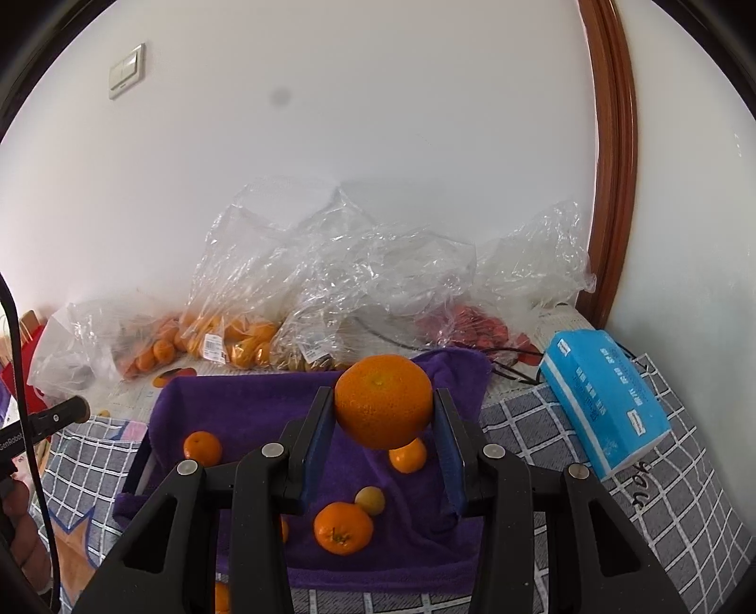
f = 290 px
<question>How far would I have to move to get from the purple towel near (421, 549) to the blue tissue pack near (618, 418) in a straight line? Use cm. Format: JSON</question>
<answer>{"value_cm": 19.2}</answer>
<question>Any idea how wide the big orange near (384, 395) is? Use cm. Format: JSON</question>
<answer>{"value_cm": 3.7}</answer>
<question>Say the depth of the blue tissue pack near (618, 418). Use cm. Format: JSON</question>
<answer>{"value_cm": 17.6}</answer>
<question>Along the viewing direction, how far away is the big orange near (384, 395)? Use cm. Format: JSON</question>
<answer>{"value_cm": 10.2}</answer>
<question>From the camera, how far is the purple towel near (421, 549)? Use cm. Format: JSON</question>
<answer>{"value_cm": 16.8}</answer>
